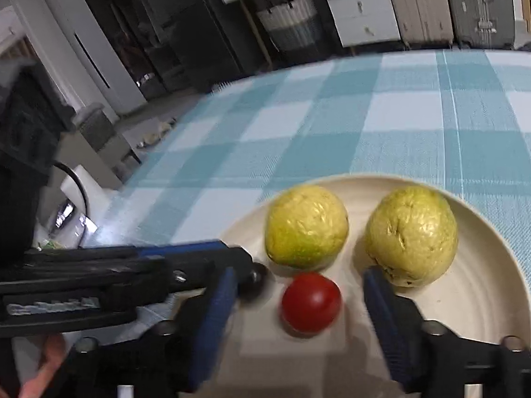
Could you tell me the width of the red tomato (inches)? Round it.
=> Just about 1 inch.
